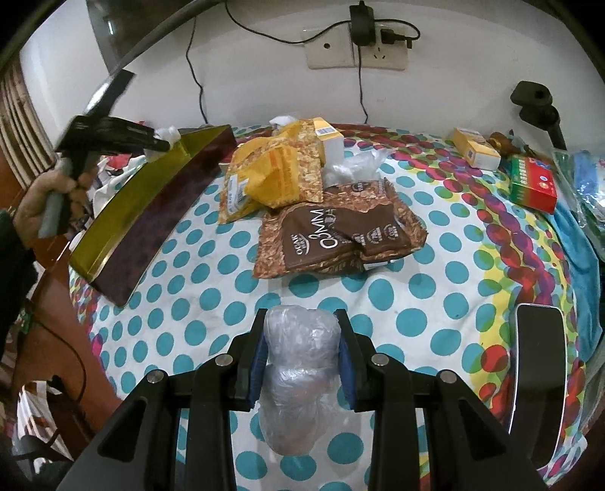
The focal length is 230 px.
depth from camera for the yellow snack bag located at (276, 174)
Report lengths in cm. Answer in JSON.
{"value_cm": 21.9}

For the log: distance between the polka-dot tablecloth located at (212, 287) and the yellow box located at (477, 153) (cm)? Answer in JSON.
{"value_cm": 37.7}

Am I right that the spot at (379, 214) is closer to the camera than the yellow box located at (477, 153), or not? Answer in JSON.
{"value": true}

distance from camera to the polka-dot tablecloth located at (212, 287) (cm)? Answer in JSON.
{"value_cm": 21.4}

